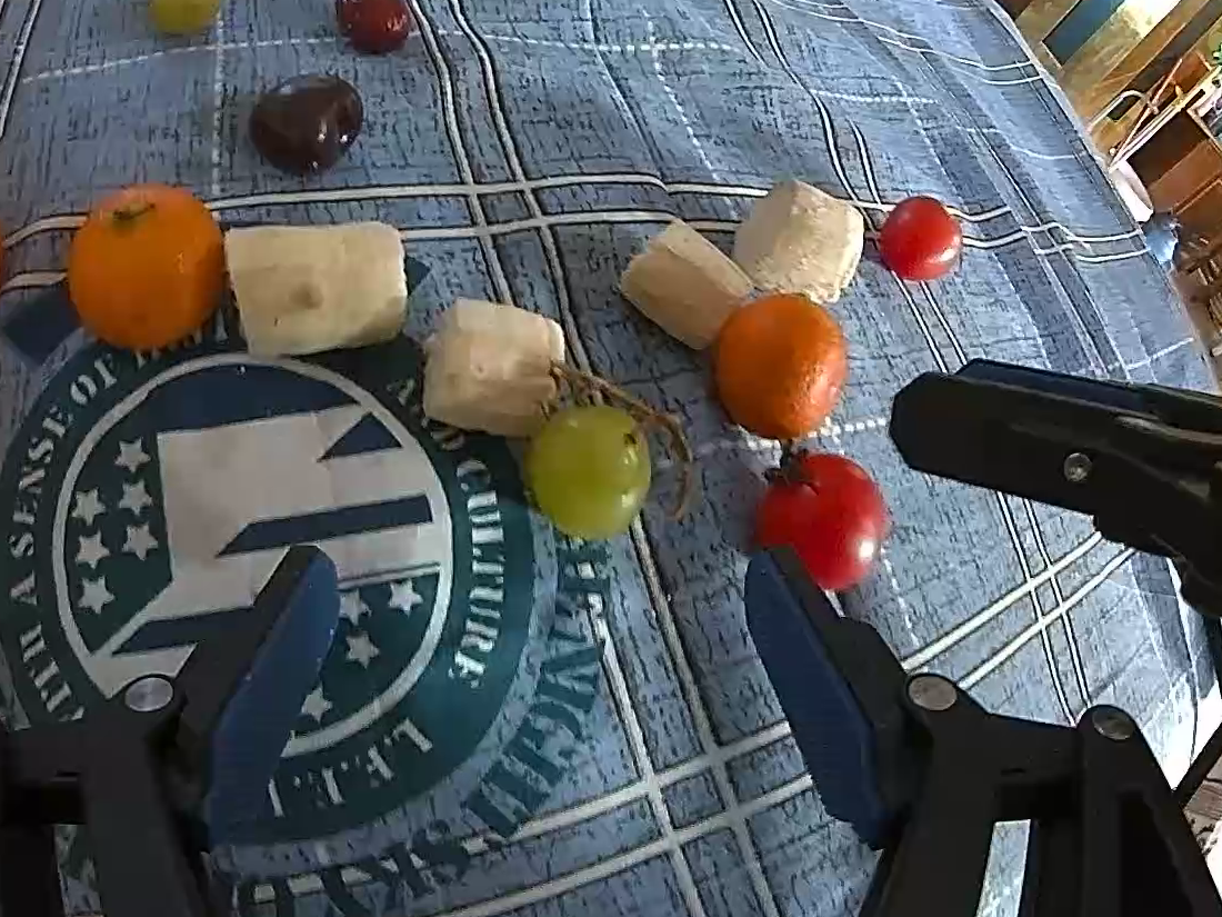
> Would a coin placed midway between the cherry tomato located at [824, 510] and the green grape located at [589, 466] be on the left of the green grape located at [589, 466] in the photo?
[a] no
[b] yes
a
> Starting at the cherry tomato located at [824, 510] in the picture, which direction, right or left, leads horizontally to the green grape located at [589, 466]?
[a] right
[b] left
b
